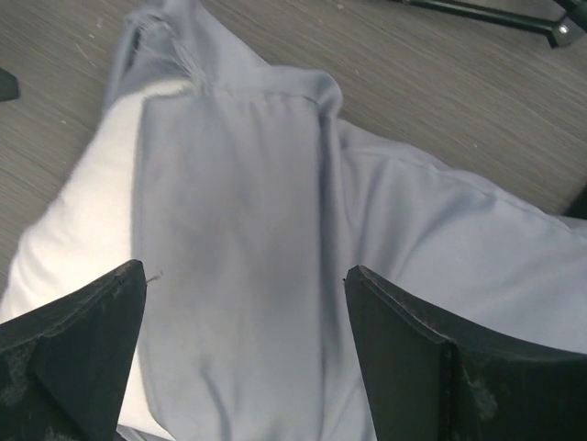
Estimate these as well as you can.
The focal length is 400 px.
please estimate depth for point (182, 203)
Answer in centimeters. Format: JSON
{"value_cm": 23.1}
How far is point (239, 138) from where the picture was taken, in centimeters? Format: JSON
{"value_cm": 23.7}
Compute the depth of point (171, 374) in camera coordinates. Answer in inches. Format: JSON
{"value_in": 9.2}
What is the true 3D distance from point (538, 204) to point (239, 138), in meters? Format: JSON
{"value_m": 0.379}
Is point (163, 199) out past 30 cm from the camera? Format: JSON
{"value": false}
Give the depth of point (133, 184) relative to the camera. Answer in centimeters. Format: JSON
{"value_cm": 23.4}
